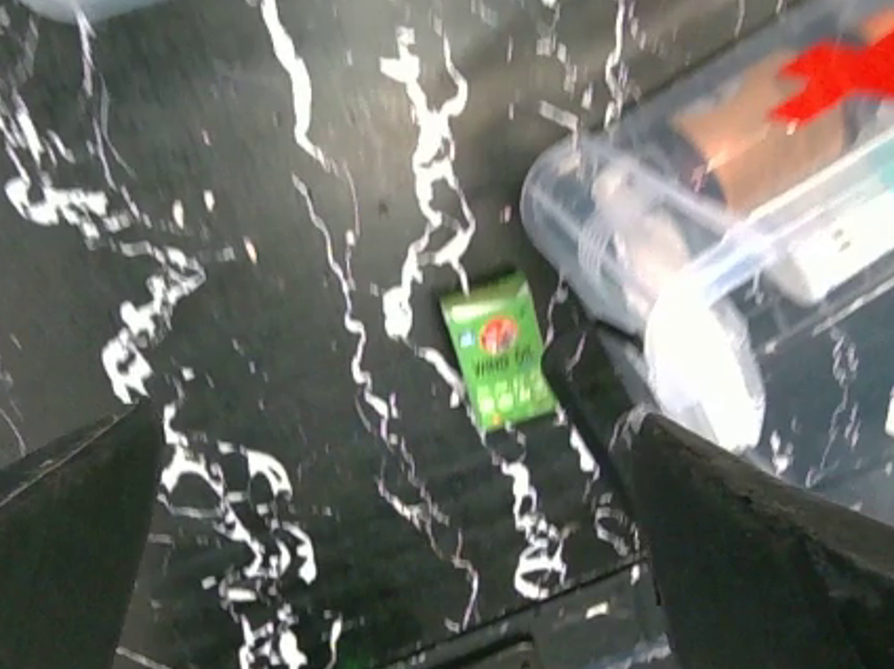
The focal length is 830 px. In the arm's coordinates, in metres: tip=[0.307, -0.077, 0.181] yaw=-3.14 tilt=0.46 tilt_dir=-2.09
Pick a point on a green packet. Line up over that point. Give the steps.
Green packet: at (489, 320)
Going straight down, the gripper lands at: (286, 163)
Offset right in the image ≈ 0.072 m
Offset up in the image ≈ -0.061 m
Image right, in the arm's axes = (cos(yaw), sin(yaw)) = (cos(-3.14), sin(-3.14)) = (-1.000, -0.002)
Image up, in the arm's axes = (-sin(yaw), cos(yaw)) = (0.002, -1.000)
Move = offset right × image right + offset up × image up = 0.072 × (-1.000, -0.002) + (-0.061) × (0.002, -1.000) = (-0.072, 0.061) m
Goal = tip + move = (0.307, -0.077) + (-0.072, 0.061) = (0.235, -0.016) m
Distance to move = √((-0.072)² + 0.061²) = 0.094 m
Already lined up (within 0.02 m)? 0.094 ≥ 0.02, so no
